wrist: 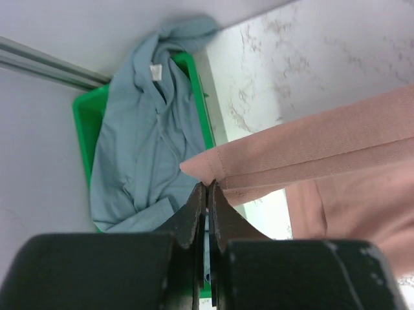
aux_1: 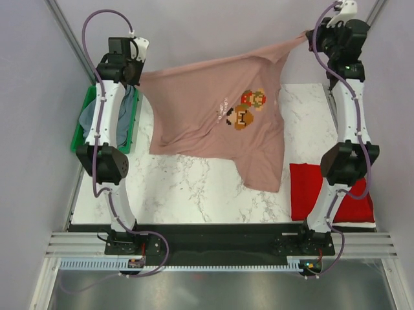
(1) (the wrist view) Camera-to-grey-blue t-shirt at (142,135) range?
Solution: about 46.7 centimeters
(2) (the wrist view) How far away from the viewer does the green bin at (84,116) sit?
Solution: about 46.7 centimeters
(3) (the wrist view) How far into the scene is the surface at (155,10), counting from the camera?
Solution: about 34.7 centimeters
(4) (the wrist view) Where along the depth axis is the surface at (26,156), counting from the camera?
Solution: about 36.9 centimeters
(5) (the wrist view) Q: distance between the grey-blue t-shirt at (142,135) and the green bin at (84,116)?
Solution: about 11.4 centimeters
